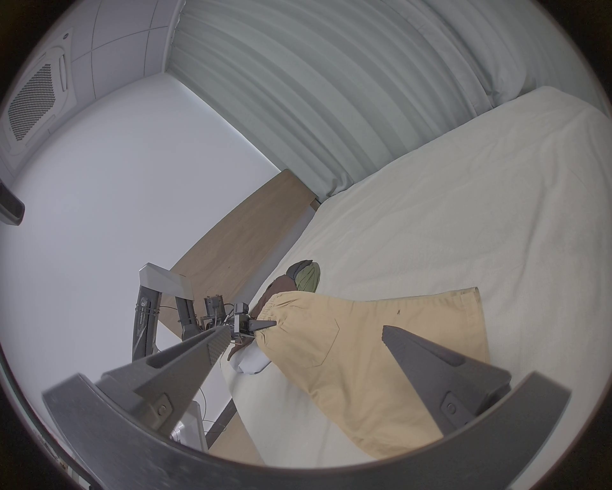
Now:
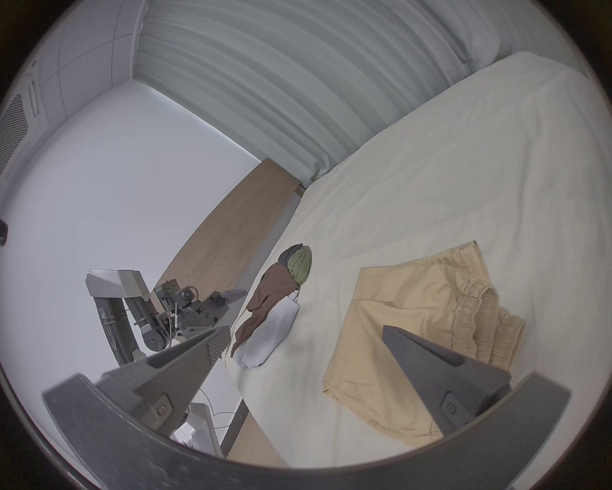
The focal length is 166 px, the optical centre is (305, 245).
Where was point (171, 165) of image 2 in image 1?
[193, 163]
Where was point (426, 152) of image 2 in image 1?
[443, 186]
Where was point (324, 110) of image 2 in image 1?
[348, 129]
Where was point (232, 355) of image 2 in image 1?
[229, 359]
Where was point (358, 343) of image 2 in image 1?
[355, 367]
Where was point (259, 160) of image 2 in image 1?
[279, 169]
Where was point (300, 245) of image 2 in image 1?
[310, 261]
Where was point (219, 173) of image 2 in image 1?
[239, 178]
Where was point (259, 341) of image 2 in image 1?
[258, 350]
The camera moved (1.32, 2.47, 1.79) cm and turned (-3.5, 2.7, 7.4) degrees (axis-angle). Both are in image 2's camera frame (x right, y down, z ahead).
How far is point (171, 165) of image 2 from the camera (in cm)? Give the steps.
Match in image 1: (193, 163)
Lens distortion: too large to triangulate
Depth ≈ 96.2 cm
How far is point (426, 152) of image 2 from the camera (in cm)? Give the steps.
Match in image 1: (443, 186)
Lens distortion: too large to triangulate
Depth ≈ 40.1 cm
